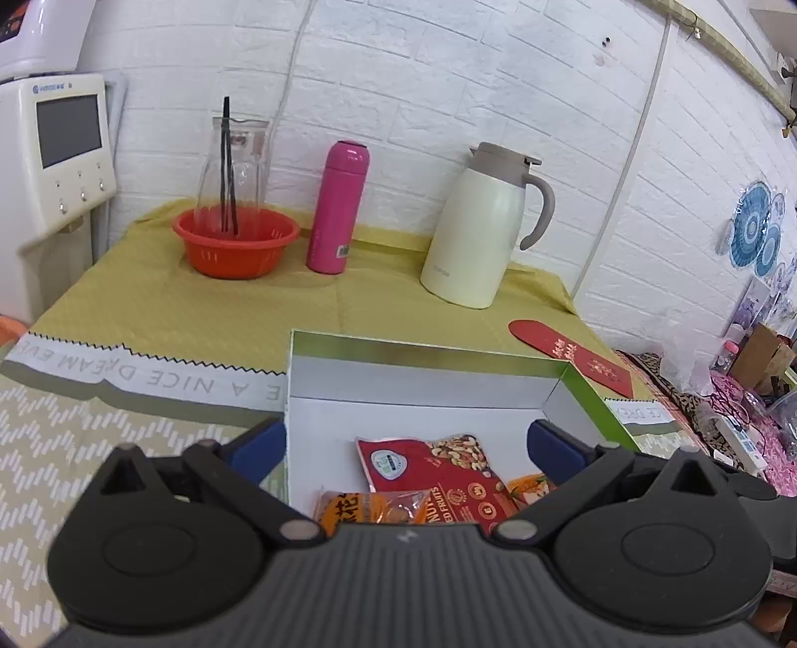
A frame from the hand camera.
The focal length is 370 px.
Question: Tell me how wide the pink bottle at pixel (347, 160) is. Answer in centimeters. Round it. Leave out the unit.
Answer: 6

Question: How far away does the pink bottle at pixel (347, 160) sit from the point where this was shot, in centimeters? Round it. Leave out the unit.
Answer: 47

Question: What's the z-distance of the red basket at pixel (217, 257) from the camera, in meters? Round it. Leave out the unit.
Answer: 0.41

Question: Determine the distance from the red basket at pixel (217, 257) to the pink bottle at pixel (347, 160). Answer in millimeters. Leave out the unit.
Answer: 218

